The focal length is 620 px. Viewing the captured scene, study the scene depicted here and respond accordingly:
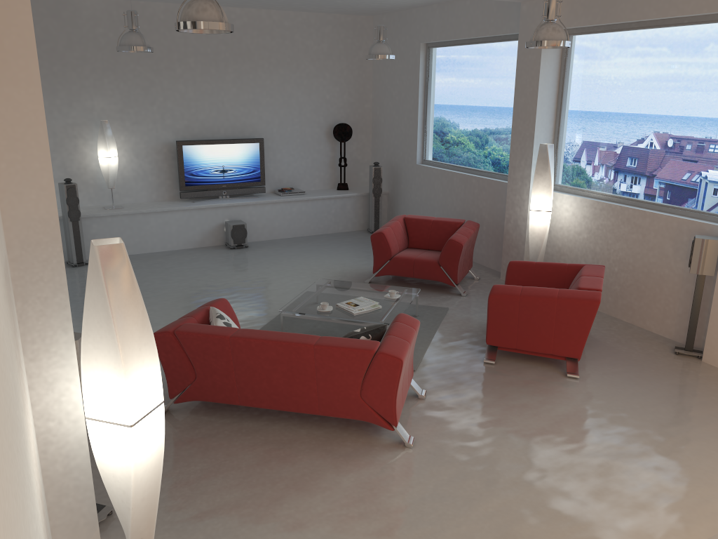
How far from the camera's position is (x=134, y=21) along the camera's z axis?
6539mm

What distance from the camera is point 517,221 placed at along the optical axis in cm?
760

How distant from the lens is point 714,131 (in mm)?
5610

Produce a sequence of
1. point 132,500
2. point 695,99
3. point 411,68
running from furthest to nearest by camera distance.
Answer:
1. point 411,68
2. point 695,99
3. point 132,500

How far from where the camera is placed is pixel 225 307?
5055 millimetres

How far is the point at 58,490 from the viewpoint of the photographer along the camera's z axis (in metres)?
2.81

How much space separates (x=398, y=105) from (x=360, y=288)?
4513mm

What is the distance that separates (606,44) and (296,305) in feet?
13.9

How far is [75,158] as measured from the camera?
8917 mm

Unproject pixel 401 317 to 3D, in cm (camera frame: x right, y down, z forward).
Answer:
(32, 36, 471)

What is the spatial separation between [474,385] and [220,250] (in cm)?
527

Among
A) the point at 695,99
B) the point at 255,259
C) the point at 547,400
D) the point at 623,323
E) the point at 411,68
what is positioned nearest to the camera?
the point at 547,400

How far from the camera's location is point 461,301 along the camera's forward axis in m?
7.17

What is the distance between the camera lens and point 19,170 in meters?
2.42

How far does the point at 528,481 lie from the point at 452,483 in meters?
0.48

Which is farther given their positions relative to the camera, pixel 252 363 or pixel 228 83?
pixel 228 83

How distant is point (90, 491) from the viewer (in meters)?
2.88

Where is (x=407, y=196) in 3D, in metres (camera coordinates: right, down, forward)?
(0.80, -1.20, 10.17)

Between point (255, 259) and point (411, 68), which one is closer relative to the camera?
point (255, 259)

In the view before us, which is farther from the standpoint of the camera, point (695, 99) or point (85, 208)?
point (85, 208)

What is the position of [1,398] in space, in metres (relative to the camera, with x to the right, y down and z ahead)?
(-0.86, 0.31, 1.50)

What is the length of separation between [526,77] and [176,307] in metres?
4.76

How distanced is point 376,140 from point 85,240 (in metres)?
5.01
